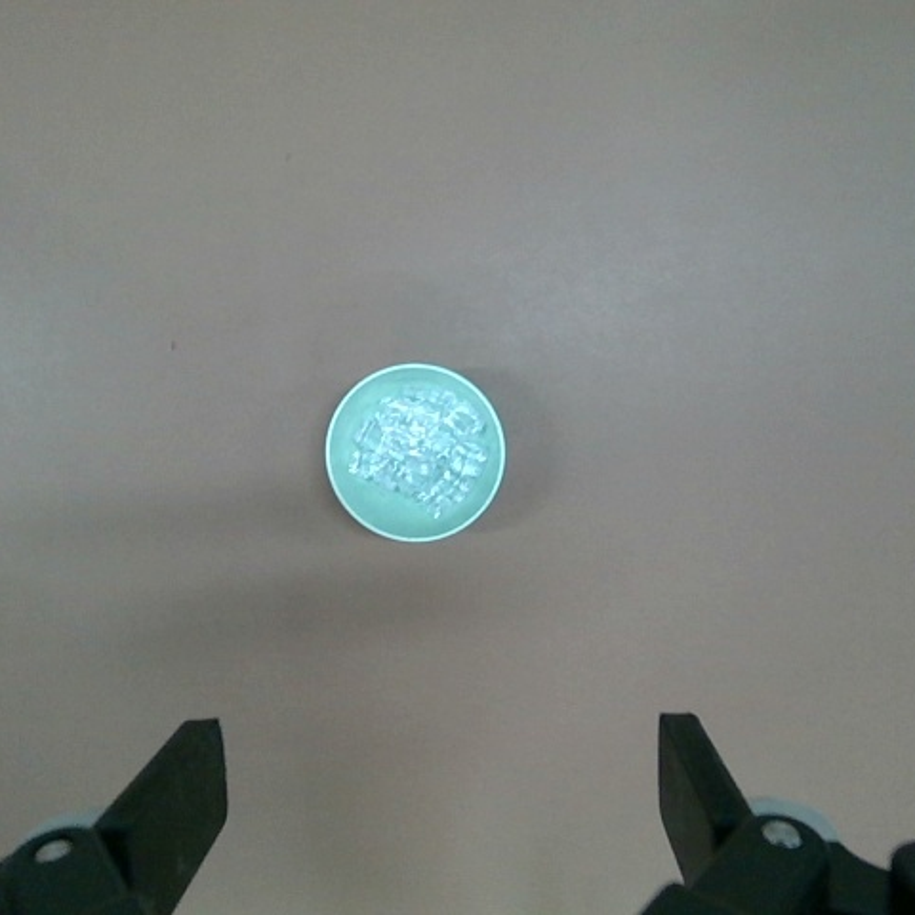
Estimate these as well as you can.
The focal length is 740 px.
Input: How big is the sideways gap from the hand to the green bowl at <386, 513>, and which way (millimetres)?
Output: Best guess: 67 mm left.
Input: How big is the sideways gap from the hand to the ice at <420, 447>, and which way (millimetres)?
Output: Best guess: 40 mm left.
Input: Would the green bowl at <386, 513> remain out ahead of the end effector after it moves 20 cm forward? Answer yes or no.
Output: yes
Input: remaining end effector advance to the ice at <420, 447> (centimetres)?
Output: 42.3 cm forward.
